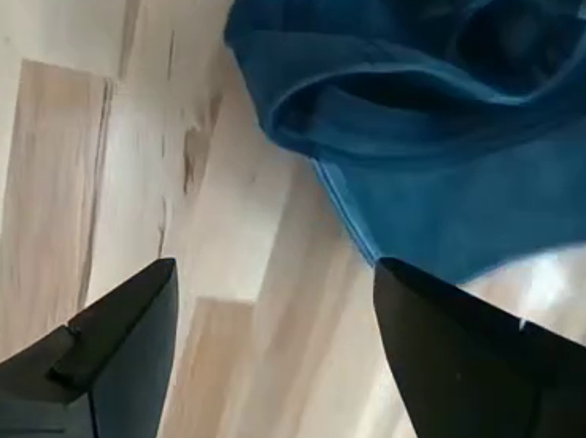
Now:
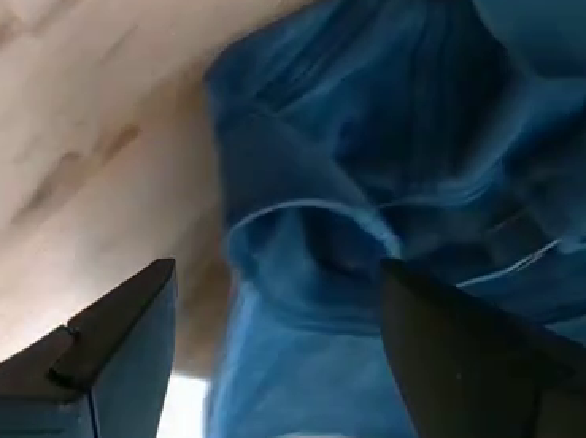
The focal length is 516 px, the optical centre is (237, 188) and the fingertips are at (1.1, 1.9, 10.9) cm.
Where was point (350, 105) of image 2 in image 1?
out of view
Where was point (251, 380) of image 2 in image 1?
[401, 228]
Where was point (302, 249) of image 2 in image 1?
[371, 108]
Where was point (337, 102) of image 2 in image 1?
out of view
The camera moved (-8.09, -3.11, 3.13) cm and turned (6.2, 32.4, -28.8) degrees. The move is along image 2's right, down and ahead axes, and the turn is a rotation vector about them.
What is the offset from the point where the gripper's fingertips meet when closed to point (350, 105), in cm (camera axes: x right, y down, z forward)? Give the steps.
Same point in image 1: out of view, so can't triangulate
Estimated depth ~ 19.3 cm
Right of the camera = (x - centre x) * depth / focal length = (350 - 237) * 19.3 / 516 = 4.2 cm
Down from the camera = (y - centre y) * depth / focal length = (105 - 188) * 19.3 / 516 = -3.1 cm
Offset = (right, down, depth) - fingertips = (4.2, -3.1, 19.3) - (1.1, 1.9, 10.9) = (3.1, -5.0, 8.4) cm
Between the fingers? no
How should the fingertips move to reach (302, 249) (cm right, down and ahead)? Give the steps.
Same point in image 1: (371, 108)
Lens distortion: small
Corrected for the turn = (371, 108) rotated by (-6.2, -32.4, 28.8) degrees = (92, 164)
Disparity in x = 92 - 302 = -210 px
Pixels from centre = 92 - 237 = -145 px
Depth = (focal length * move right - pixels from centre * move ahead) / disparity = (516 * (-8.09) - (-145) * 3.13) / (-210) = (-4174.44 - (-453.85)) / (-210) = -3720.59 / (-210) = 17.7 cm
Right of the camera = (x - centre x) * depth / focal length = (302 - 237) * 17.7 / 516 = 2.2 cm
Down from the camera = (y - centre y) * depth / focal length = (249 - 188) * 17.7 / 516 = 2.1 cm
Offset = (right, down, depth) - fingertips = (2.2, 2.1, 17.7) - (1.1, 1.9, 10.9) = (1.1, 0.2, 6.8) cm
Between the fingers? no
